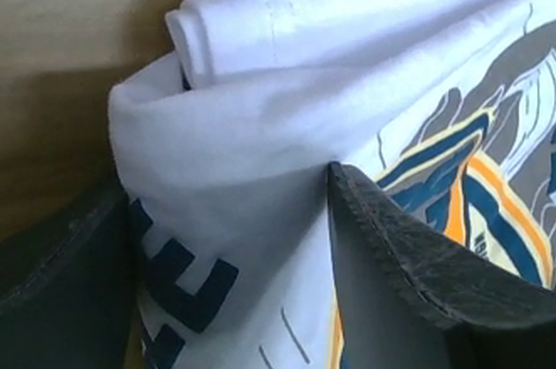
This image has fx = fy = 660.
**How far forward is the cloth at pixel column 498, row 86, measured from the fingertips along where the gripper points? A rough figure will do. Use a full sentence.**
For the fingertips to be even with the cloth at pixel column 498, row 86, the arm must advance 5 cm.

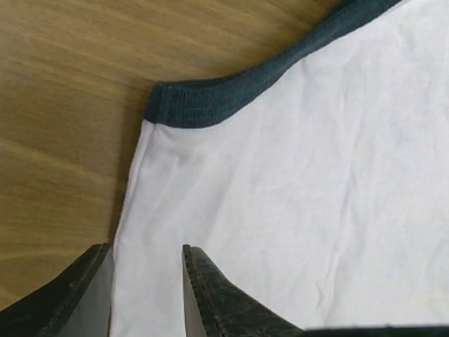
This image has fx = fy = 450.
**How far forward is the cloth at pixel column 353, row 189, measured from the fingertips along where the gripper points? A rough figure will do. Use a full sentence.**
For the fingertips to be even with the cloth at pixel column 353, row 189, the arm must advance 8 cm.

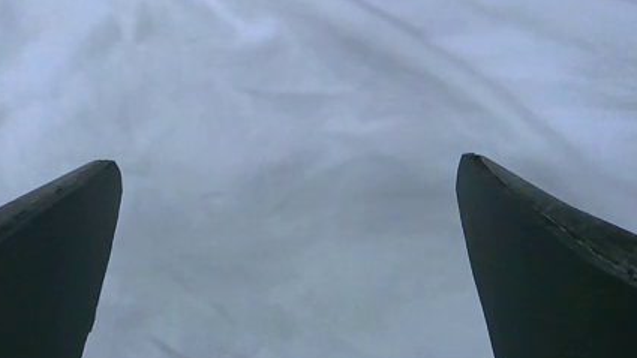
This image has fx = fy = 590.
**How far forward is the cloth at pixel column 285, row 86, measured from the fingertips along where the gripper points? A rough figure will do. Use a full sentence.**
For the fingertips to be even with the cloth at pixel column 285, row 86, the arm must advance 9 cm.

